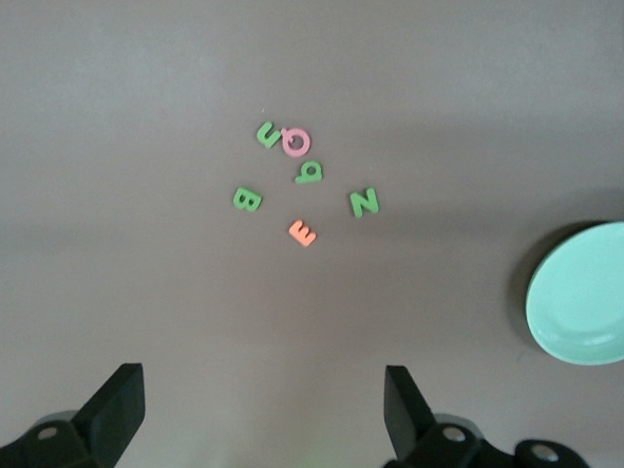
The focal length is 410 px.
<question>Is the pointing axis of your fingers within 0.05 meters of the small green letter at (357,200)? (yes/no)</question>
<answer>No</answer>
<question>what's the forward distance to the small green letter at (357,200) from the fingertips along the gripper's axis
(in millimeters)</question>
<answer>350</answer>
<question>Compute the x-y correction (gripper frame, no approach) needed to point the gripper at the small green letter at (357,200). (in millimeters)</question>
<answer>94 right and 73 up</answer>
